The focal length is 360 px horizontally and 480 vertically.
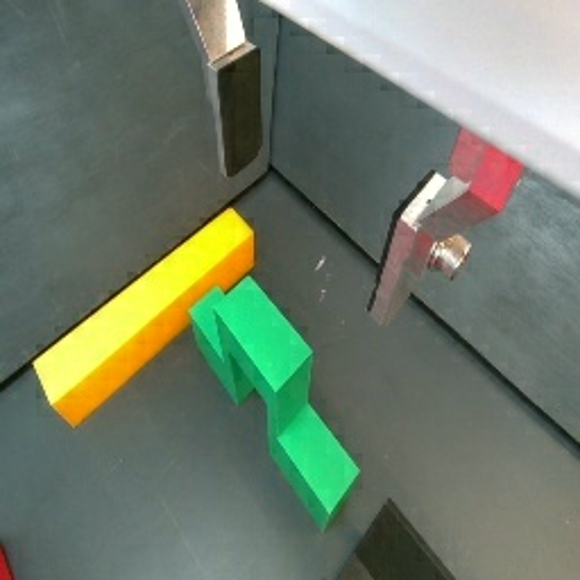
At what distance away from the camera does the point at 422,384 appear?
316 mm

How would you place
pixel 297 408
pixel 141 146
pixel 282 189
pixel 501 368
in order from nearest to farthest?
pixel 297 408
pixel 501 368
pixel 141 146
pixel 282 189

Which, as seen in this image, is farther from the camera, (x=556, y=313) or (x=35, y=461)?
(x=35, y=461)

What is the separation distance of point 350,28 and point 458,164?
0.047 m

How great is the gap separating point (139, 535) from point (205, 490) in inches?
2.02

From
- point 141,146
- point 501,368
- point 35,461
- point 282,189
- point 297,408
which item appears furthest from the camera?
point 282,189

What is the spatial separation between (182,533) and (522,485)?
26.4 centimetres

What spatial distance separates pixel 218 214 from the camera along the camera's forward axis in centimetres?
41.1

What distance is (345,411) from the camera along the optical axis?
0.996 feet

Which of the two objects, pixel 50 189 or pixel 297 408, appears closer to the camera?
pixel 297 408

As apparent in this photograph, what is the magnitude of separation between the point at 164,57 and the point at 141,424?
0.269 meters

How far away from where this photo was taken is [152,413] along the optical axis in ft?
0.985

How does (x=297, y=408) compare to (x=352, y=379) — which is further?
(x=352, y=379)

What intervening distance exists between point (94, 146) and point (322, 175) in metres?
0.229

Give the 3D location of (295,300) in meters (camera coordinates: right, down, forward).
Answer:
(0.012, 0.006, 0.356)

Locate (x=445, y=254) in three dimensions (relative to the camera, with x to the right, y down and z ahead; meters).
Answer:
(0.055, -0.010, 0.119)

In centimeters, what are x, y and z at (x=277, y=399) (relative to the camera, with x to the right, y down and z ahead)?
(-0.3, 4.8, 21.0)

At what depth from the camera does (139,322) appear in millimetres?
298

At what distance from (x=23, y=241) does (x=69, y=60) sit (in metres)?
0.124

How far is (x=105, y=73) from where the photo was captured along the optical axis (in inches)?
12.93

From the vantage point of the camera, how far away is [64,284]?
0.324 metres

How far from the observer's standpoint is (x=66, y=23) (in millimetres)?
291

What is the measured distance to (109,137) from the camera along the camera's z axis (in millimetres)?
338
